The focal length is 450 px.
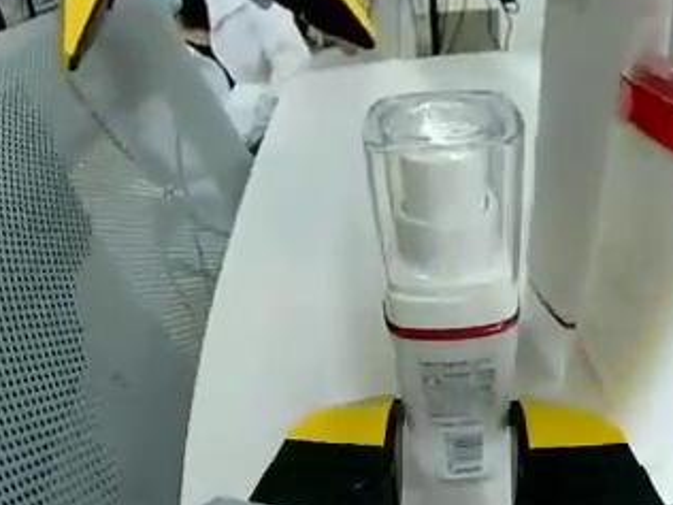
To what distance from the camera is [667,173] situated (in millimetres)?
61

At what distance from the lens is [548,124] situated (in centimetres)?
12.5

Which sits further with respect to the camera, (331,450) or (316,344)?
(316,344)

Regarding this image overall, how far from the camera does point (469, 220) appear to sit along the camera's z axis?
0.252 ft

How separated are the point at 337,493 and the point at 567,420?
0.055 meters

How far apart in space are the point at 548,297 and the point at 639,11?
10.3cm

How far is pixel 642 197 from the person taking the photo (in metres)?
0.070

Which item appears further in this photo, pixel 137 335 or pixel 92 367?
pixel 137 335

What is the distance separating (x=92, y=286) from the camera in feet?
0.732

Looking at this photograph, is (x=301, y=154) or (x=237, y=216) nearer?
(x=237, y=216)

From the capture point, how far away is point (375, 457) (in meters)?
0.082

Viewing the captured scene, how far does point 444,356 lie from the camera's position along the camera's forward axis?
9.3 centimetres

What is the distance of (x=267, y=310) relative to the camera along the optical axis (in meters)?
0.225

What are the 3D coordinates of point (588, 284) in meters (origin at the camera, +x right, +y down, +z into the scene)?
(0.061, 0.009, 0.098)

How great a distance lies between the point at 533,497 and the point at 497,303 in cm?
4.0

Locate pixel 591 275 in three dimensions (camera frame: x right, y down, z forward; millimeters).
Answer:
(61, 7, 96)
